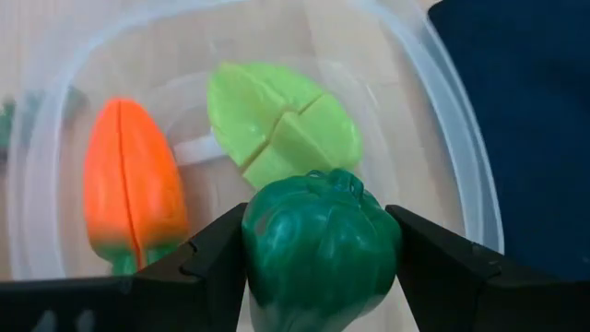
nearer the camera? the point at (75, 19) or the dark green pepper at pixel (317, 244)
dark green pepper at pixel (317, 244)

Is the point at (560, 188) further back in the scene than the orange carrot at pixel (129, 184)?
yes

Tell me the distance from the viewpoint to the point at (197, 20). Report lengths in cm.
17.4

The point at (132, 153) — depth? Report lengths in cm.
11.6

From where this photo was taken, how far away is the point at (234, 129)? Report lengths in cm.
12.0

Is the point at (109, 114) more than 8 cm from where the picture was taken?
yes

